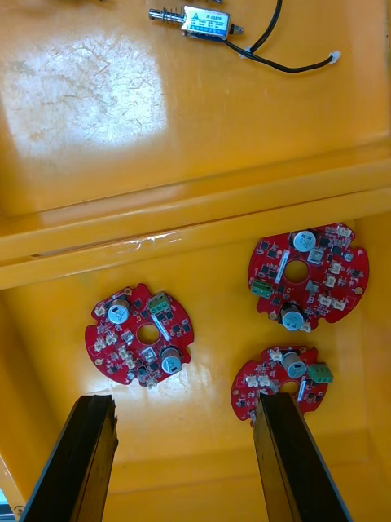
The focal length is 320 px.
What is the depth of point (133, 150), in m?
0.239
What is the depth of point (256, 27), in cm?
21.2
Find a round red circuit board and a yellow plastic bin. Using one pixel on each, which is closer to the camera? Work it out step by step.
Round red circuit board: at (246, 388), depth ≈ 28.1 cm
Yellow plastic bin: at (110, 145), depth ≈ 23.8 cm
Depths: 23.8 < 28.1
Closer: yellow plastic bin
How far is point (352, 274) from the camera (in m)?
0.247
